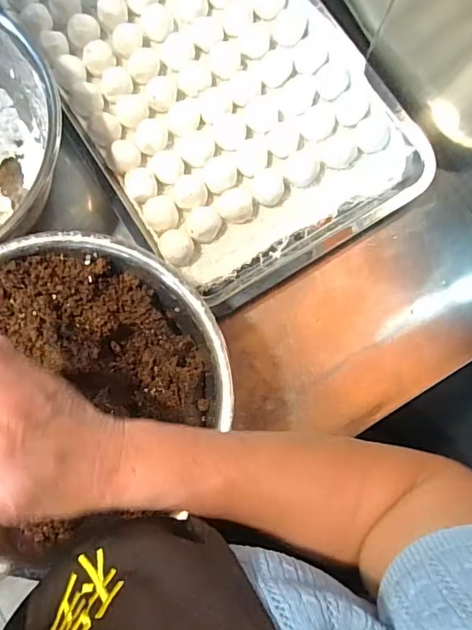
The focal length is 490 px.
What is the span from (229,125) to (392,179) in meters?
0.173

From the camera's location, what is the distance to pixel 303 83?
1.741ft

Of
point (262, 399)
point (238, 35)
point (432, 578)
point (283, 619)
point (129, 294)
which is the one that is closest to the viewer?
point (283, 619)

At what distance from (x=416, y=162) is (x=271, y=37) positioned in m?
0.200

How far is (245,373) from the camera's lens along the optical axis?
1.554ft

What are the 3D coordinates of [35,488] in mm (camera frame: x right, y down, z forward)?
(-100, 87, 230)

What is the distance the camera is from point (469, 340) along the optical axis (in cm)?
49.6

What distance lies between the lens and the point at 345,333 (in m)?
0.488

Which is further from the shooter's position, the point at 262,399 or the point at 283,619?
the point at 262,399

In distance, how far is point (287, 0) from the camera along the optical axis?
21.48 inches

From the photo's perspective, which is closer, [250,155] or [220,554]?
[220,554]

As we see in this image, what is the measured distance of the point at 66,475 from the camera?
23.8 centimetres

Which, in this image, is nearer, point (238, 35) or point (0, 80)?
point (0, 80)

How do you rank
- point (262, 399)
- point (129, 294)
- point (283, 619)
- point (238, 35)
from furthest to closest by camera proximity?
point (238, 35), point (262, 399), point (129, 294), point (283, 619)

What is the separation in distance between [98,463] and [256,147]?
1.207 feet

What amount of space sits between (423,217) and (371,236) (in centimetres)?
5.5

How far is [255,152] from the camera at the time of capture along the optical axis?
505 millimetres

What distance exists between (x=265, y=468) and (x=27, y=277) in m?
0.245

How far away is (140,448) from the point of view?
26.2 centimetres

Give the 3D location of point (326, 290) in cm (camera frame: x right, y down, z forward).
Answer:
(8.7, -2.2, 49.5)

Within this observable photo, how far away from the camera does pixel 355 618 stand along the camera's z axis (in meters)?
0.188

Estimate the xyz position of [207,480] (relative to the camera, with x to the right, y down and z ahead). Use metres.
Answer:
(-0.017, 0.092, 0.264)

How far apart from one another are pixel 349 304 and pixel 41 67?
1.150 feet
